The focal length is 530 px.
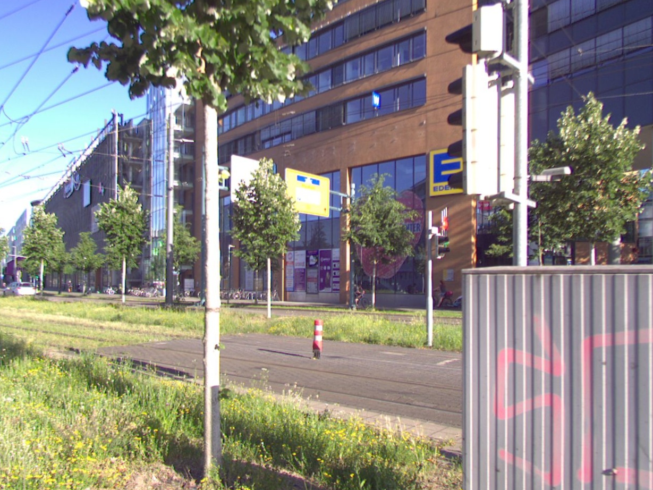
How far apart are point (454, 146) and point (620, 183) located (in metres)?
11.3

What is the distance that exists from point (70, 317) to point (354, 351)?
55.9ft

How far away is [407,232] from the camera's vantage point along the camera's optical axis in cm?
3072

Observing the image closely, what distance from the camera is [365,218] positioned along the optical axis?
29461mm

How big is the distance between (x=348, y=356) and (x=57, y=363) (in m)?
6.06

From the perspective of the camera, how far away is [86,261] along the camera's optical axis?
57.1 m

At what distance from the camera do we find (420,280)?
42.6m

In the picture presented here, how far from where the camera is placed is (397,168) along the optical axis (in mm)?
39780

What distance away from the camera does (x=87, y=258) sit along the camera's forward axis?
57.5 m

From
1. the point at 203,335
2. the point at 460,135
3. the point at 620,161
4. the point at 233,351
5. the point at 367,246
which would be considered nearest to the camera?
the point at 460,135

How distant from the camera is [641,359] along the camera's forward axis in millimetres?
11457

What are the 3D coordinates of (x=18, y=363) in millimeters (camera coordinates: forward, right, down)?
(8379, -5089, 1904)

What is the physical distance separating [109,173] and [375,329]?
6687 centimetres

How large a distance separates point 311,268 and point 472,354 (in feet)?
106

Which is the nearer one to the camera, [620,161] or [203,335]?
[620,161]

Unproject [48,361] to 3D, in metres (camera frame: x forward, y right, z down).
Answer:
(9.53, -5.20, 2.12)

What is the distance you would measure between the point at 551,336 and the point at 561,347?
1.82 metres

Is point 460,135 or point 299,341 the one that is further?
point 299,341

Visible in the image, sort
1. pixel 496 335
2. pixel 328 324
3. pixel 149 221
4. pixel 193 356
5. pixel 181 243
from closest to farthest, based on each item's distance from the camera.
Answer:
pixel 193 356
pixel 496 335
pixel 328 324
pixel 149 221
pixel 181 243

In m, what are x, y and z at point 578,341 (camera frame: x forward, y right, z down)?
(14.01, 6.49, 2.44)

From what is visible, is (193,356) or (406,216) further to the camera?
(406,216)

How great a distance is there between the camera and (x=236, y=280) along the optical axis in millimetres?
52124

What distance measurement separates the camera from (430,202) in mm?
36831
